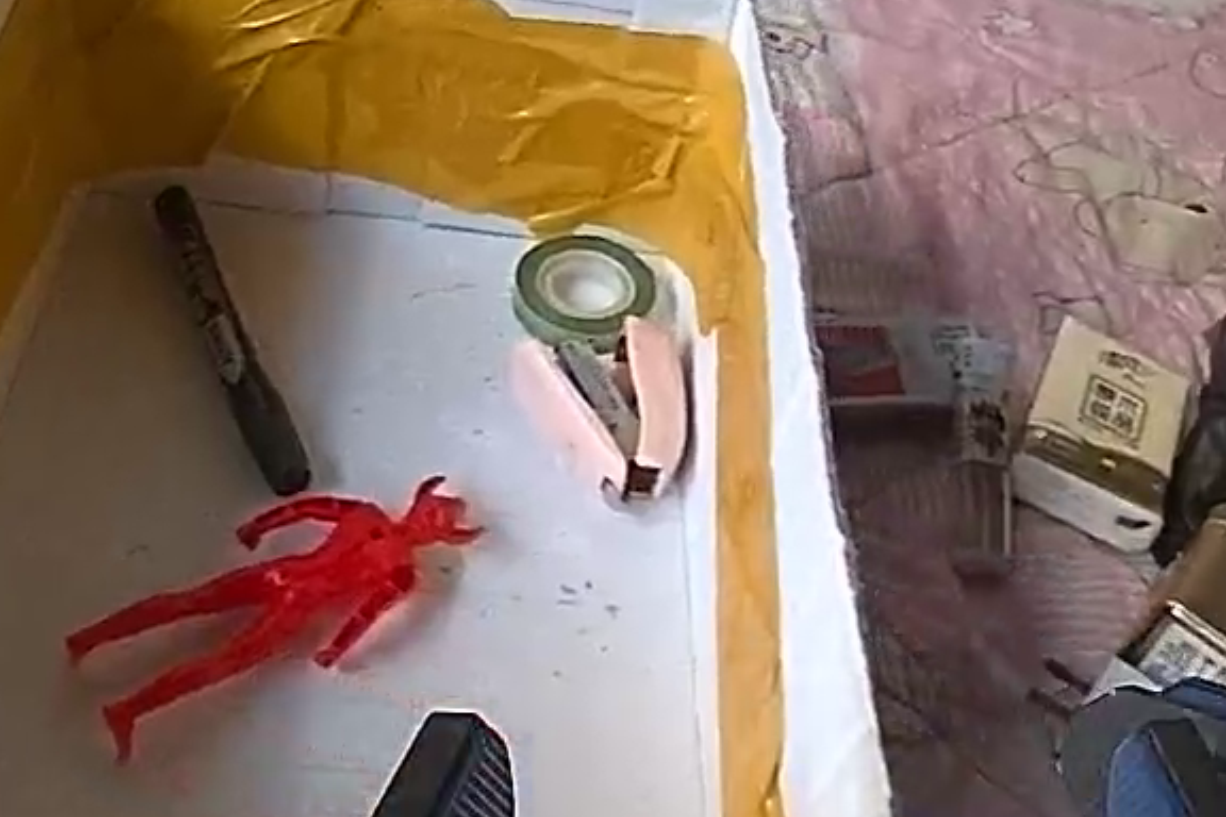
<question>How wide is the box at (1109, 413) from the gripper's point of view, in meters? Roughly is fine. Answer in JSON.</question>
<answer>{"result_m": 0.05}</answer>
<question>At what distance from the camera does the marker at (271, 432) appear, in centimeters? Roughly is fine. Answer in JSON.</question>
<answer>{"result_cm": 36}</answer>
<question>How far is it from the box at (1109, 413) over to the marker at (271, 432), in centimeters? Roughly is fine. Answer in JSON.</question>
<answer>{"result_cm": 27}</answer>
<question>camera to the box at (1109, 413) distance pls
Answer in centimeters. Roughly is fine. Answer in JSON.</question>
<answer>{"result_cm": 44}</answer>
